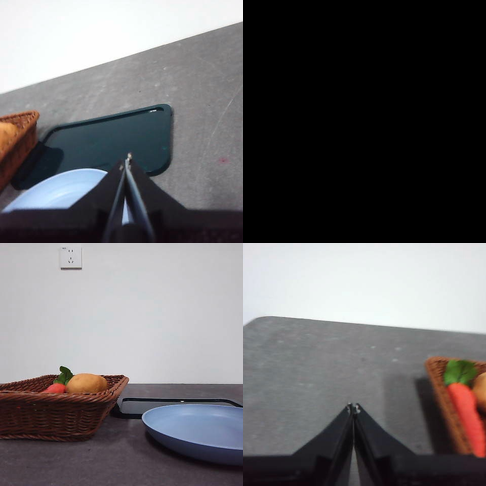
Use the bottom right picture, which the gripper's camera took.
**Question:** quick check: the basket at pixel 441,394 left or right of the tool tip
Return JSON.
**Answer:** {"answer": "right"}

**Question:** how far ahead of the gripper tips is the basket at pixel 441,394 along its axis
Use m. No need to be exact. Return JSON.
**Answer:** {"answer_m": 0.16}

